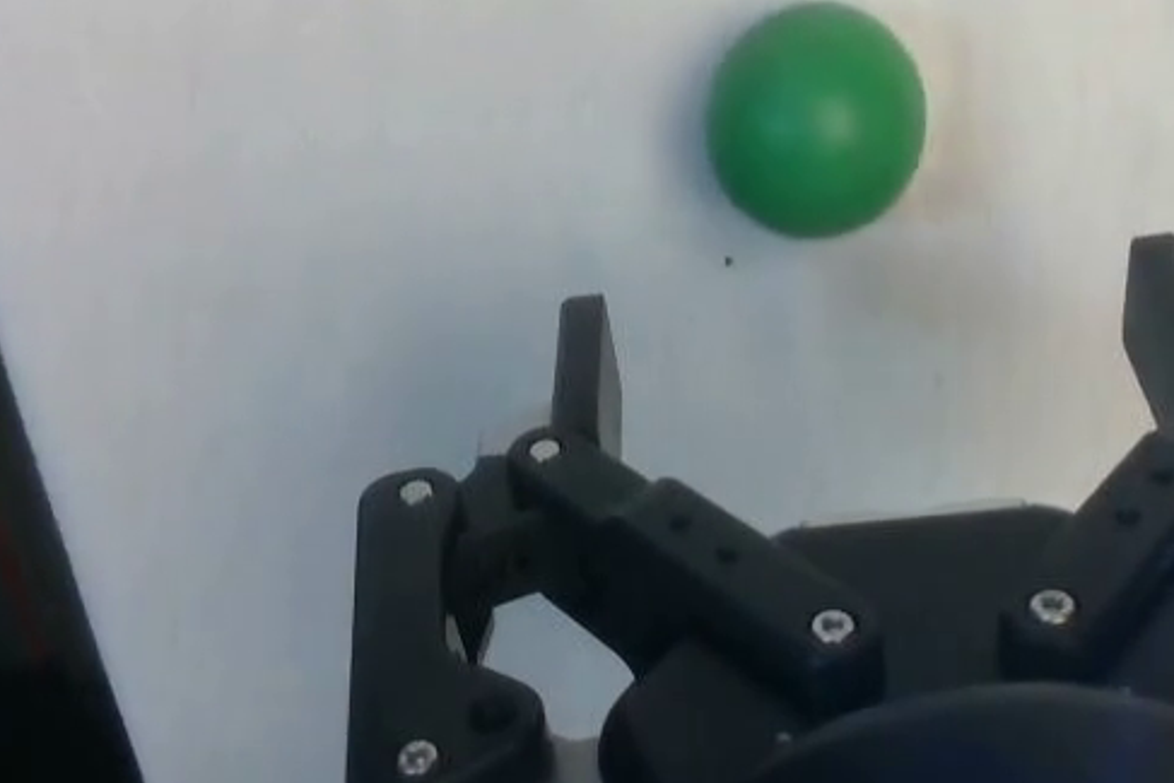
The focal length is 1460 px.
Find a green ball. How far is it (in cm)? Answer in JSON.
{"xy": [818, 104], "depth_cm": 26.7}
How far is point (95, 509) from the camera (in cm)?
38.4
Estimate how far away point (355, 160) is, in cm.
32.6
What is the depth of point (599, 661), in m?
0.40
